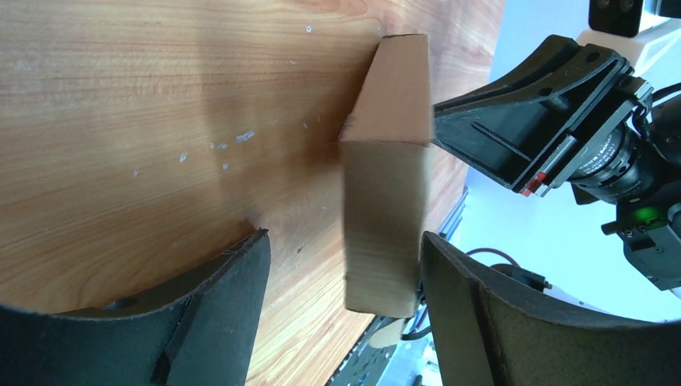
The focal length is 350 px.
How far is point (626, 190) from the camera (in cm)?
26.0
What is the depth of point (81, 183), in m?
0.083
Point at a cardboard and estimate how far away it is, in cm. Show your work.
Location: (386, 137)
Edge pixels: (344, 176), (430, 176)
Span in pixels = 430 - 344 = 86 px
Real span ≈ 3.0 cm
Distance = focal length * real span / span in pixels = 350 * 3.0 / 86 = 12.2 cm
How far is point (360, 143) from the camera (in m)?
0.119
